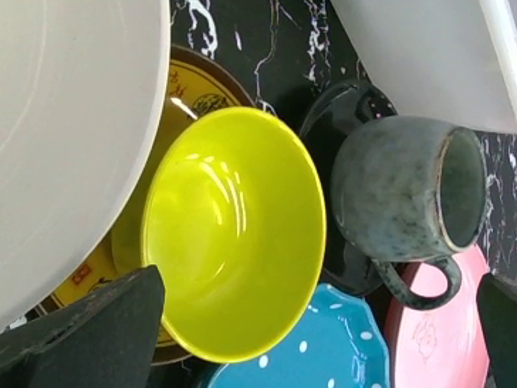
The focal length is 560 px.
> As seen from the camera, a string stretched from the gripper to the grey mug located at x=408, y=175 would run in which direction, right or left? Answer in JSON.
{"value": "right"}
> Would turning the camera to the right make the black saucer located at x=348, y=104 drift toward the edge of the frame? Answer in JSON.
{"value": "no"}
